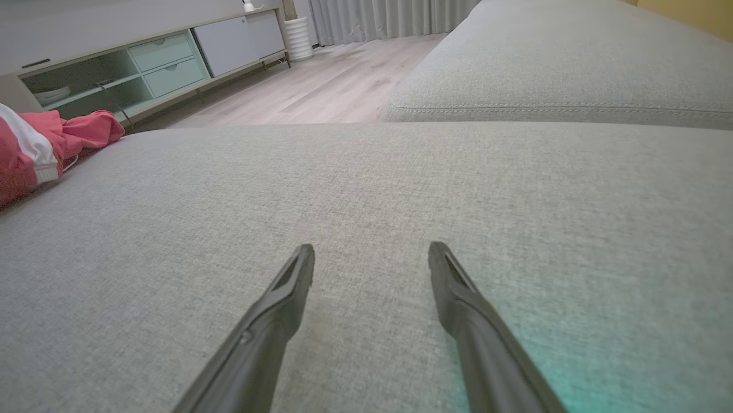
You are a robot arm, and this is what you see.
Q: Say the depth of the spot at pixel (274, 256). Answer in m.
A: It's about 0.130 m away.
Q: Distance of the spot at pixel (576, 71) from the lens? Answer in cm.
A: 35.6 cm, roughly.
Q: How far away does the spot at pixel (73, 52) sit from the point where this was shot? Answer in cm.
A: Roughly 153.2 cm.
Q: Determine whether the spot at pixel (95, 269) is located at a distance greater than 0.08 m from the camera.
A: Yes
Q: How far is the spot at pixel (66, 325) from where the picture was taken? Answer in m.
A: Its depth is about 0.122 m.
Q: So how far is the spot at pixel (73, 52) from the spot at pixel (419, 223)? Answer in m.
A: ~2.461 m
